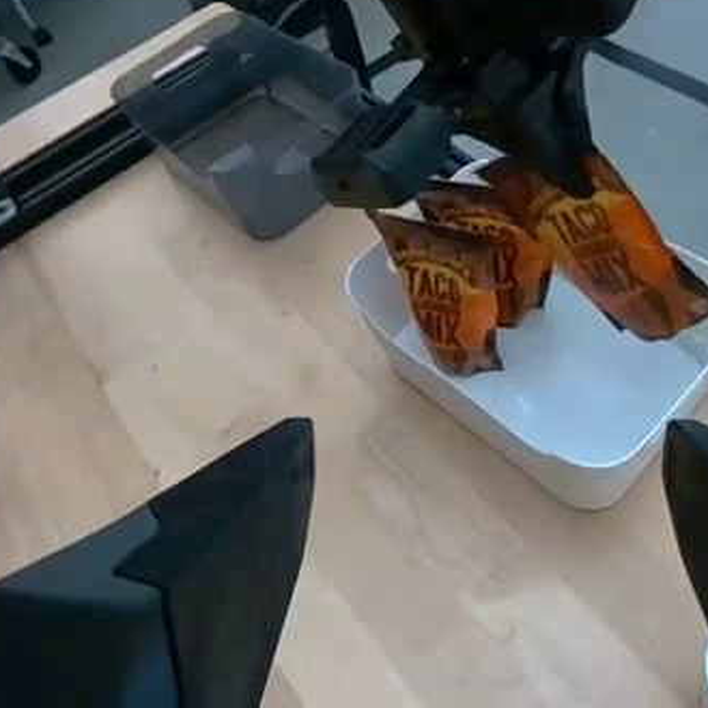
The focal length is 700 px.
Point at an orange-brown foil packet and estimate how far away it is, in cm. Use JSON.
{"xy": [599, 235], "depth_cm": 32.5}
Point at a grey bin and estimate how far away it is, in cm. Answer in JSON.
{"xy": [239, 102], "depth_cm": 66.7}
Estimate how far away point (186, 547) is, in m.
0.065
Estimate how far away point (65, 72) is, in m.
2.436
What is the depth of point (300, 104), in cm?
64.3
